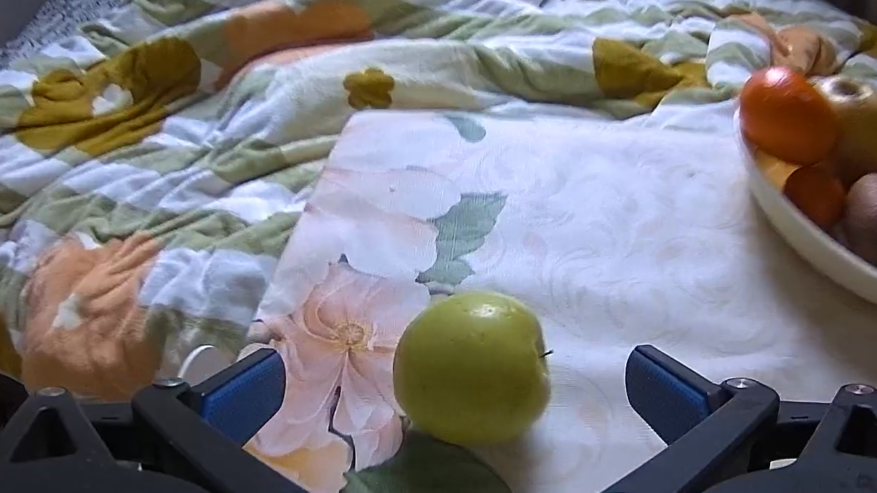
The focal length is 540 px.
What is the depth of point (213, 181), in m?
0.597
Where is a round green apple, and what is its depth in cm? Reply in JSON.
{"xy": [471, 364], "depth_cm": 16.3}
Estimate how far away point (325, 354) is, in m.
0.216
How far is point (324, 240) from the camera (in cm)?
26.1
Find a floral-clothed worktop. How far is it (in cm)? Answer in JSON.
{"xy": [637, 231], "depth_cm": 26.1}
